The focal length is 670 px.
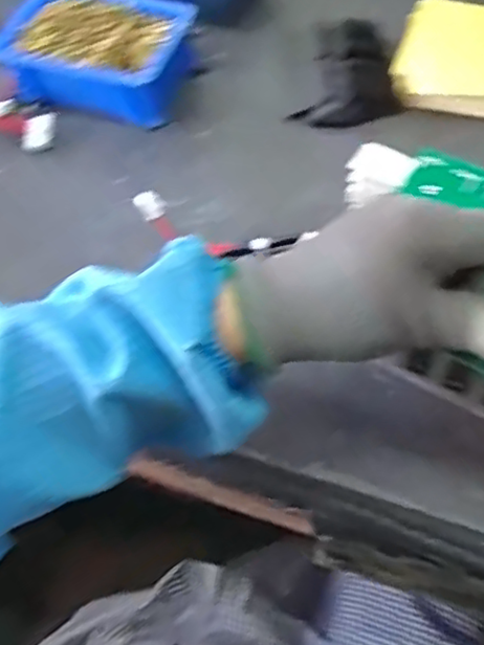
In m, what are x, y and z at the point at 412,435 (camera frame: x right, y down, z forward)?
(0.107, 0.068, 0.419)

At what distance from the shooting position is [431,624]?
1.696 feet

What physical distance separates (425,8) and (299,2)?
128mm

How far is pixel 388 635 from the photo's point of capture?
523mm

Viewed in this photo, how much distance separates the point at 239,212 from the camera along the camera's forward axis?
1.678 feet

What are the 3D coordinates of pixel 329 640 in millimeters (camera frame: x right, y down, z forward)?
(69, 234, 534)

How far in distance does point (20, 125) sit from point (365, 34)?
0.984 ft

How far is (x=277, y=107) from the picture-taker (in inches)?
21.72

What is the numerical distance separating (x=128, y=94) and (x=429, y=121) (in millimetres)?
249

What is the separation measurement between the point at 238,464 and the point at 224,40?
39.5cm

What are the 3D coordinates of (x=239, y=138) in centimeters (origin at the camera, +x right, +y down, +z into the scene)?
(-0.1, -15.5, 55.0)

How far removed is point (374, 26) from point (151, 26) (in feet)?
0.648

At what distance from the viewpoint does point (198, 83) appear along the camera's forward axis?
1.912 ft

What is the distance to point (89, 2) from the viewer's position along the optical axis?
566mm

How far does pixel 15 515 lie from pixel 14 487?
18 mm

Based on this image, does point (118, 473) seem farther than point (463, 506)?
No

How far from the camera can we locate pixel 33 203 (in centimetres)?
55.7

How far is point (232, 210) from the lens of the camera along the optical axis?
51.3cm

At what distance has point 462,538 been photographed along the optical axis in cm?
38.3
